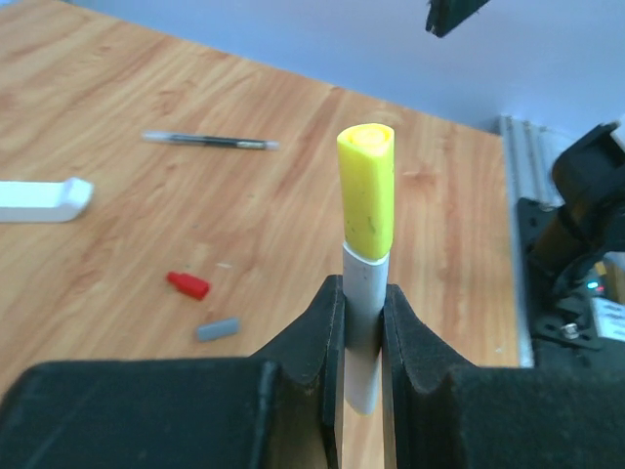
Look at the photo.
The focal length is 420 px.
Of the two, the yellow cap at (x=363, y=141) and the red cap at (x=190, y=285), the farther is the red cap.
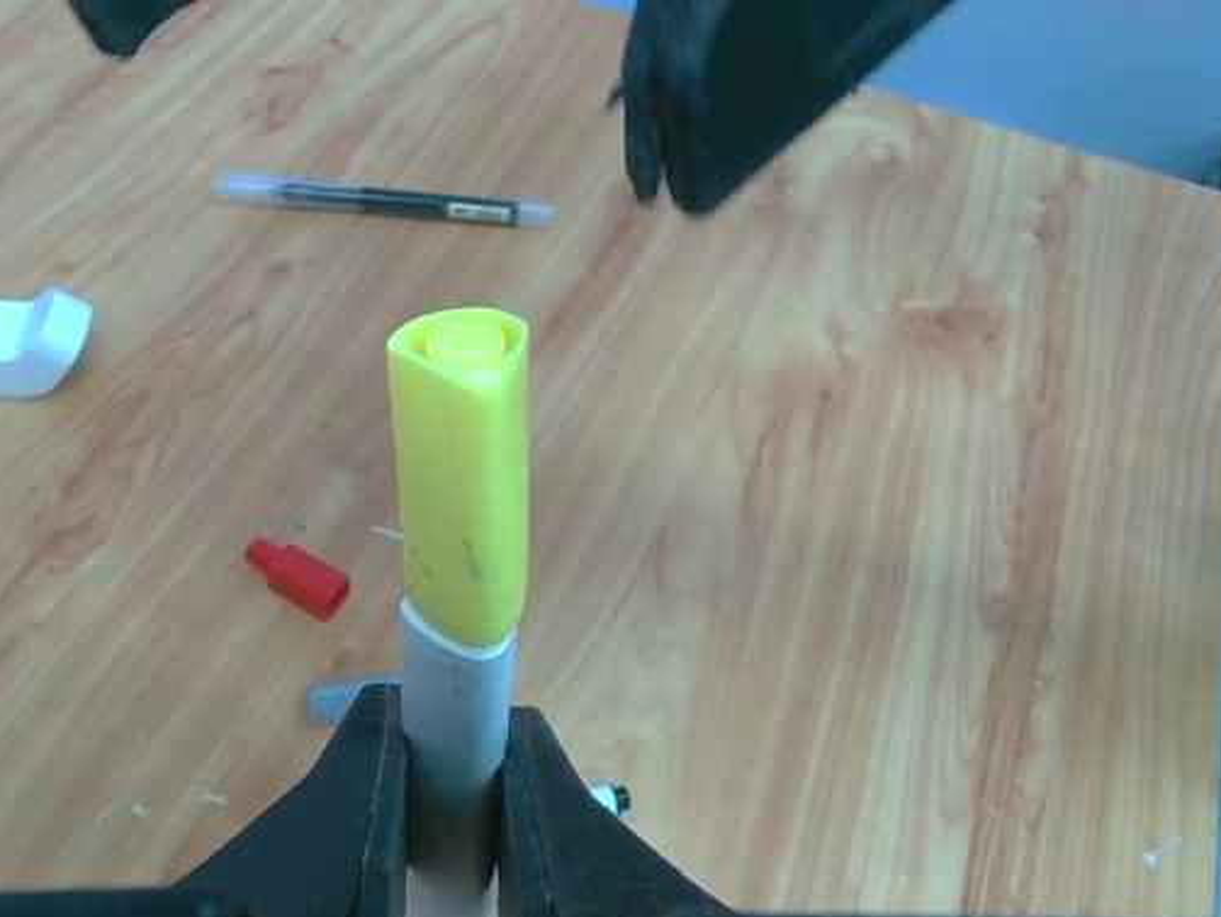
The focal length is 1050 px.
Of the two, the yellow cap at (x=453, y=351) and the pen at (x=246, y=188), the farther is the pen.
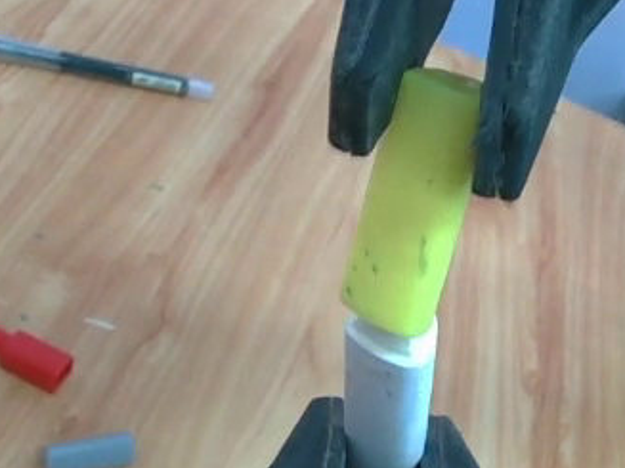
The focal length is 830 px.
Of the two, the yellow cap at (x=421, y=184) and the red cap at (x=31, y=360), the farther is the red cap.
